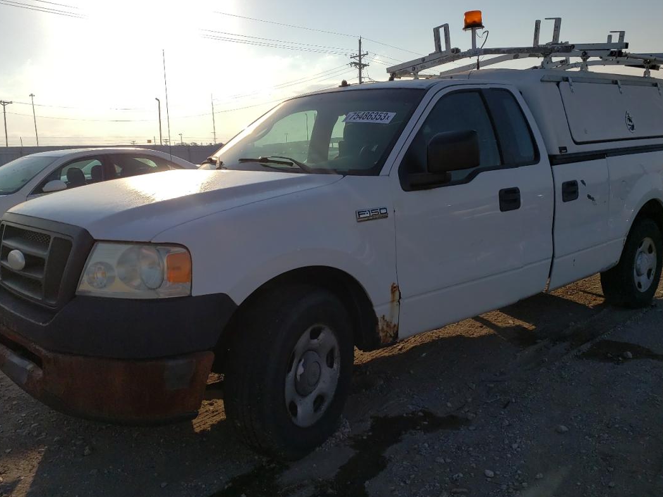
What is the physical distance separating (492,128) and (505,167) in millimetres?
308

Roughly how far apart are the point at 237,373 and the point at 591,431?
205 centimetres

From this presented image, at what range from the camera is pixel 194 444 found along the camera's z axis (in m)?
3.29

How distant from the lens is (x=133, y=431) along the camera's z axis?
11.3 ft

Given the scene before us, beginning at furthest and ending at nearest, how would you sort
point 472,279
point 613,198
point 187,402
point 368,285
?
1. point 613,198
2. point 472,279
3. point 368,285
4. point 187,402

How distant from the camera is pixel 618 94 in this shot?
5.34 m

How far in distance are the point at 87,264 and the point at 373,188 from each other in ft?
4.85

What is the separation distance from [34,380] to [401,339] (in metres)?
1.92

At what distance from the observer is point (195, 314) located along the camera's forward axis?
2.50m

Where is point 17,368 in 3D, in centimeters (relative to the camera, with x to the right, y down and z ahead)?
(-146, 56, 278)

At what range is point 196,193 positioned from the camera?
2929 millimetres

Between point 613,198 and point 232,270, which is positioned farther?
point 613,198

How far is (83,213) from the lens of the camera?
110 inches

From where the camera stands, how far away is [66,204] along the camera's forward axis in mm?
3034

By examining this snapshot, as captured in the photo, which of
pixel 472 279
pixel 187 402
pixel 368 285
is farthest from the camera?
pixel 472 279

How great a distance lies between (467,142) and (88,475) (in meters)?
2.66

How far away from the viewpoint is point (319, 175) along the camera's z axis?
10.7 ft

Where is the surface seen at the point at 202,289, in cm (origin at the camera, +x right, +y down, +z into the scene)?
(-56, 17, 252)

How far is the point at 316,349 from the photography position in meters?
3.03

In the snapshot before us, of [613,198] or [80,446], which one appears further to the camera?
[613,198]

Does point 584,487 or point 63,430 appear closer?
point 584,487

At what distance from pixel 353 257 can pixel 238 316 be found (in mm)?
673

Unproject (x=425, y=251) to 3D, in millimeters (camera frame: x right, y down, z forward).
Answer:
(557, 18, 3408)
